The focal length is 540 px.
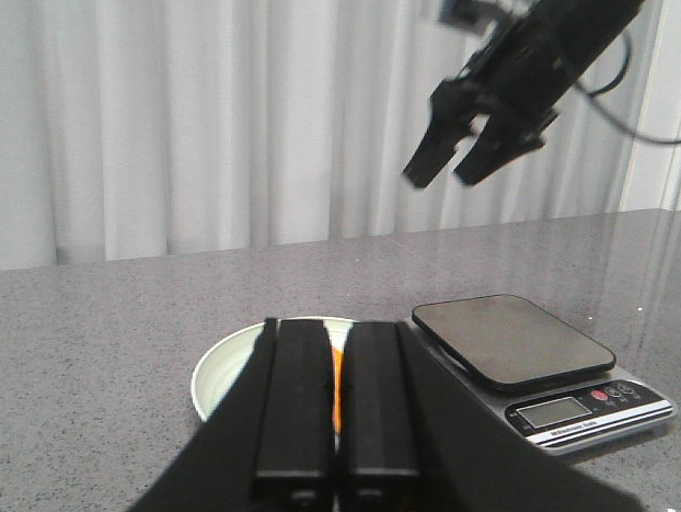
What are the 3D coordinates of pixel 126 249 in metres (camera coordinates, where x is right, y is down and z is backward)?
(-0.288, -0.009, -0.726)

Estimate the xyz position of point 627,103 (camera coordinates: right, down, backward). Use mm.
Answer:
(560, -297, -1045)

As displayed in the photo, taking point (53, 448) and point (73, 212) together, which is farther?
point (73, 212)

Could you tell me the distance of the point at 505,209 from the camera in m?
0.96

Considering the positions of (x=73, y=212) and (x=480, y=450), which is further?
(x=73, y=212)

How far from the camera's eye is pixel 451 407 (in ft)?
0.27

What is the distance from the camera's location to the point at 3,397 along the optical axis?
1.406 feet

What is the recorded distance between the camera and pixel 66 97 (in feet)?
2.12

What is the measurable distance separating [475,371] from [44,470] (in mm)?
316

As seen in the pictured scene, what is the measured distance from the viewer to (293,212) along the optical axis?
2.621 ft

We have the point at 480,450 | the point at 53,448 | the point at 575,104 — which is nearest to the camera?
the point at 480,450

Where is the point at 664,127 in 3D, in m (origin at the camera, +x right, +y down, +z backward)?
(0.631, -0.250, -1.048)

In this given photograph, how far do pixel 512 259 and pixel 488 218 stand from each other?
171 mm

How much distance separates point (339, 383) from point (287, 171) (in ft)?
2.27

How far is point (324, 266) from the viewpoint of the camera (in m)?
0.73

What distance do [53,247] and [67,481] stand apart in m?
0.43

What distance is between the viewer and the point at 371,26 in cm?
77.5

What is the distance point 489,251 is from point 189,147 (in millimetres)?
467

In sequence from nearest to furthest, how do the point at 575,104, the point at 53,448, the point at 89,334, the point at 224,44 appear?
1. the point at 53,448
2. the point at 89,334
3. the point at 224,44
4. the point at 575,104

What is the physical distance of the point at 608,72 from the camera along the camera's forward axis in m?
1.01

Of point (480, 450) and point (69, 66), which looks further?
point (69, 66)

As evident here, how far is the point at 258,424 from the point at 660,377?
1.701 feet

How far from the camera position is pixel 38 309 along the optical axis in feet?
1.88
